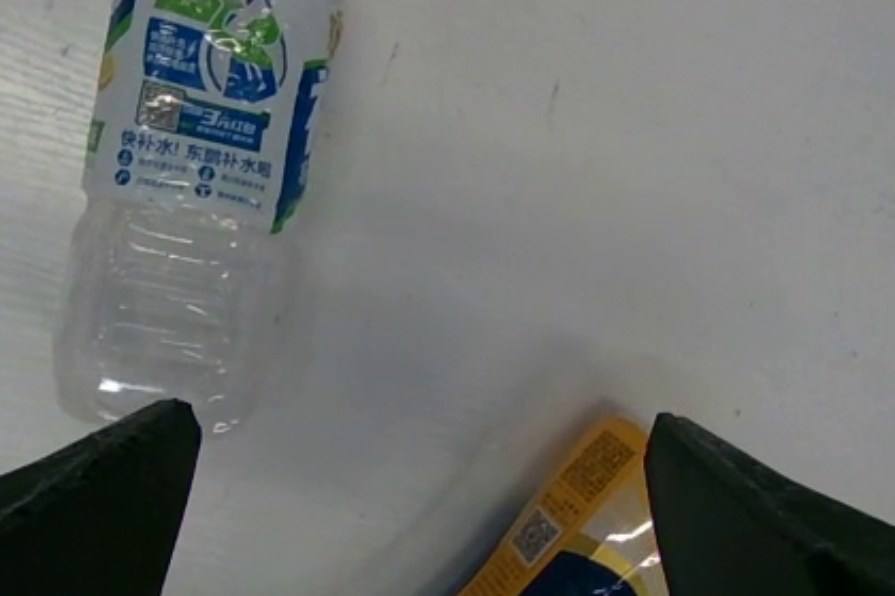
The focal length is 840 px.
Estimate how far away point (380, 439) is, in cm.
32.9
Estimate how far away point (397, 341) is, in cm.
32.3
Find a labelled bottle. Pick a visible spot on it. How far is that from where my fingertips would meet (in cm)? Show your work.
Where the fingertips would meet: at (417, 423), depth ≈ 14.9 cm
Labelled bottle: at (226, 18), depth ≈ 22.7 cm
Ahead = object depth − fingertip depth = 22.7 − 14.9 = 7.8 cm
Right of the fingertips ≈ -5.5 cm
Down from the fingertips ≈ -10.2 cm
Straight-line distance = √(ahead² + right² + down²) = √(7.8² + (-5.5)² + (-10.2)²) = 14.0 cm
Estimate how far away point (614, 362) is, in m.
0.348
